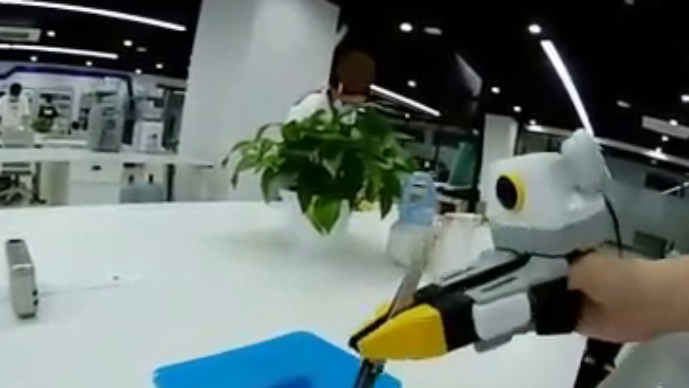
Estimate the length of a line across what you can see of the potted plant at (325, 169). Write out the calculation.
True size ≈ 32.8 cm
Edge pixels: (263, 194), (403, 139)
Size in pixels = √((403 - 263)² + (194 - 139)²) = 150 px
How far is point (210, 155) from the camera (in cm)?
330.9
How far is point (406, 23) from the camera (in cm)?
367.6
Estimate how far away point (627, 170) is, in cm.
393.2
